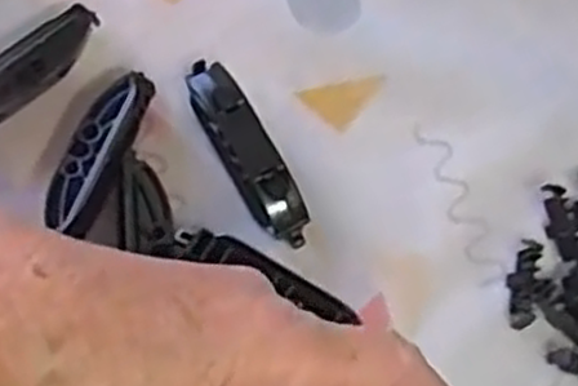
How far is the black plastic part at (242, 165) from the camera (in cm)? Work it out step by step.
Edges: (196, 62), (301, 246)
Real span ≈ 8.4 cm
Span in pixels = √((301 − 196)² + (246 − 62)²) = 212 px
Focal length ≈ 940 px
Distance = focal length × real span ÷ span in pixels = 940 × 8.4 ÷ 212 = 37.2 cm
